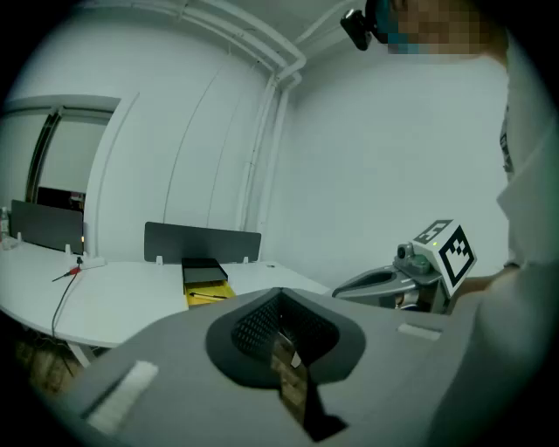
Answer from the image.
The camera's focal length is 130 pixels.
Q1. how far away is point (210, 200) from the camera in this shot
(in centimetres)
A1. 86.2 centimetres

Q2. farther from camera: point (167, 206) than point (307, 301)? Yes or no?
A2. yes

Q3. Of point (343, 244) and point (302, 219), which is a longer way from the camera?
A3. point (302, 219)

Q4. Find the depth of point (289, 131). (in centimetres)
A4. 123.7 centimetres

